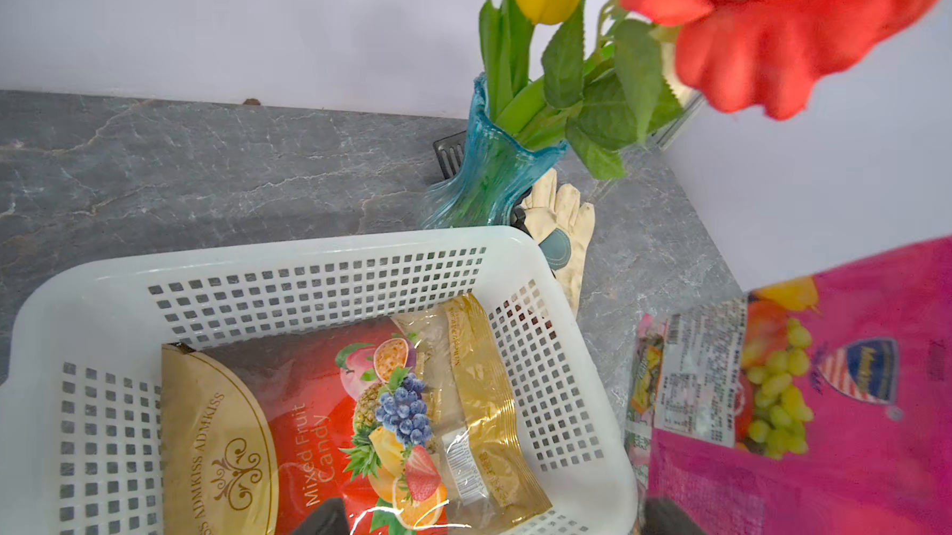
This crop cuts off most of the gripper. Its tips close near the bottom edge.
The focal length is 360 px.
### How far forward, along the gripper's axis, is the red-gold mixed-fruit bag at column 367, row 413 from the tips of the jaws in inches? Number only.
6.0

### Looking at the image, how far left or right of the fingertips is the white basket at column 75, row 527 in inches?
8.4 left

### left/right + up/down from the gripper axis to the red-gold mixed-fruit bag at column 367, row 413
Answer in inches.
3.7 left and 4.0 down

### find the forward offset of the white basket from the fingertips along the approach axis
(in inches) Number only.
2.2

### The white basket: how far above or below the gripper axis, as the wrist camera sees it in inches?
3.4 down

